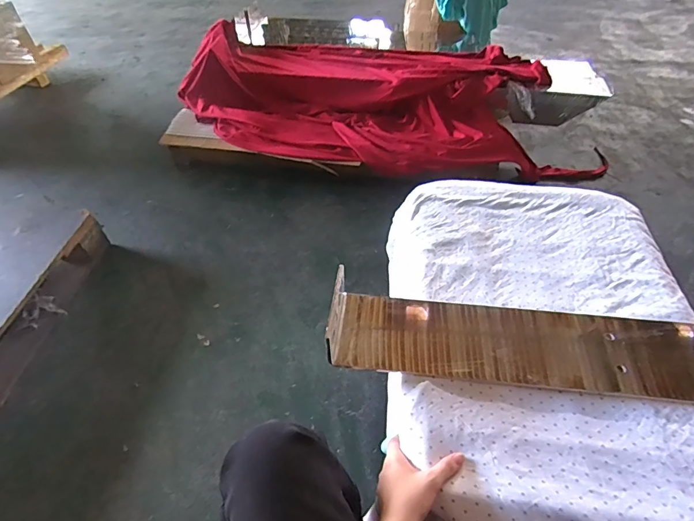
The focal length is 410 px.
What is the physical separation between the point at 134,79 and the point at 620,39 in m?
2.466

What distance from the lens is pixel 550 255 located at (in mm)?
710

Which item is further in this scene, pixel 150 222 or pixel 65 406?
pixel 150 222

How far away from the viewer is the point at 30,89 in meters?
1.892

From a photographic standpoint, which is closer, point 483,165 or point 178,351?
point 178,351

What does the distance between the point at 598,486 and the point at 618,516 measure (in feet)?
0.100

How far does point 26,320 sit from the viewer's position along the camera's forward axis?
103.2cm

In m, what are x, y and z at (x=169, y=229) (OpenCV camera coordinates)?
(-0.560, -0.099, 1.306)

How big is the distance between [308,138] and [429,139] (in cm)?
39.8

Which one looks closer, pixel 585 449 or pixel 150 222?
pixel 585 449

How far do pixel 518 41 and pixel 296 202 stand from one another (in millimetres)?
1599

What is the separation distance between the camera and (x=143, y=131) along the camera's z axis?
1.703 meters

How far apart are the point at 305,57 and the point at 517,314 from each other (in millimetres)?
1316

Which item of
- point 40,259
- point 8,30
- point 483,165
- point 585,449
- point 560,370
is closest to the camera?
point 585,449

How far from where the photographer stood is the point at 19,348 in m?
0.987

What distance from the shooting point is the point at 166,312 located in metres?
1.089

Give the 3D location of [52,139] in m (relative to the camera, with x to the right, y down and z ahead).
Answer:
(-1.194, -0.492, 1.681)

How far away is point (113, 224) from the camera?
51.34 inches

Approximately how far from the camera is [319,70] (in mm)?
1482

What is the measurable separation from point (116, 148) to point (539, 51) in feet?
6.675

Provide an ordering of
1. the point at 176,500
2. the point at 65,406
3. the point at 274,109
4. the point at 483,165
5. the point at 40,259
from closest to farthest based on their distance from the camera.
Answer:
the point at 176,500 < the point at 65,406 < the point at 40,259 < the point at 483,165 < the point at 274,109

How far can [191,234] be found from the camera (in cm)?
129.3

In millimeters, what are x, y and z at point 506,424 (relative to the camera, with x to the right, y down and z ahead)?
(199, 204, 515)
